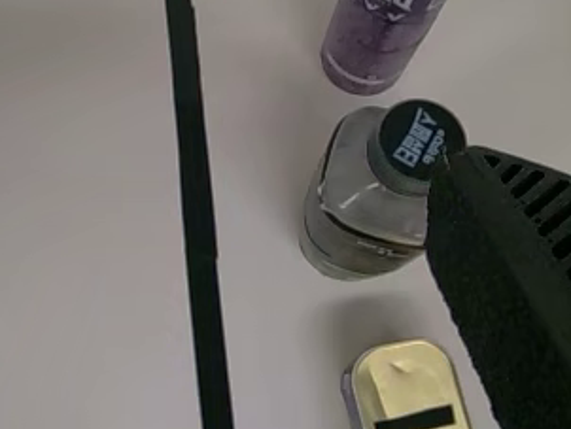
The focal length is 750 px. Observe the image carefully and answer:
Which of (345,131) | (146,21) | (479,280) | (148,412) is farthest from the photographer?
(146,21)

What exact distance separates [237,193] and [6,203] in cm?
14.4

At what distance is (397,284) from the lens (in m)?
0.47

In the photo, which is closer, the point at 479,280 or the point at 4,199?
the point at 479,280

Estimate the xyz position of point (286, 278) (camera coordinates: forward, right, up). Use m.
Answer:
(0.464, 0.000, -0.038)

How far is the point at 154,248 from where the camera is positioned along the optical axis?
458mm

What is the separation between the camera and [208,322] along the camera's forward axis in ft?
1.48

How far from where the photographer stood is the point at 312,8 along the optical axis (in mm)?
515

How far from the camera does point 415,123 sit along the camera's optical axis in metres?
0.32

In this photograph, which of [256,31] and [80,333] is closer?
[80,333]

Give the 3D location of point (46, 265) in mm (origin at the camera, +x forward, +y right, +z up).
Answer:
(447, -145, -31)

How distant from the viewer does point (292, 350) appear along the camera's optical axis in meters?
0.45

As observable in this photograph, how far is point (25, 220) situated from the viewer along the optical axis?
17.81 inches

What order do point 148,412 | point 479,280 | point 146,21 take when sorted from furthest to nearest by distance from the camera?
point 146,21, point 148,412, point 479,280

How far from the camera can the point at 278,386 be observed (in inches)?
17.58

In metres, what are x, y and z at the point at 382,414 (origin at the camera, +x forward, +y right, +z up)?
(0.406, 0.050, -0.103)

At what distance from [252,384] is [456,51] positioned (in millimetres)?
263

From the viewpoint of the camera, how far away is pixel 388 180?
0.32 metres

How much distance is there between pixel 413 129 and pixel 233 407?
207mm

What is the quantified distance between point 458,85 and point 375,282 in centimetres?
15.0

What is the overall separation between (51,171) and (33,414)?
14.5cm

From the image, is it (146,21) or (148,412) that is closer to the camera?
(148,412)

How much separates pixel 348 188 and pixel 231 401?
0.16 metres
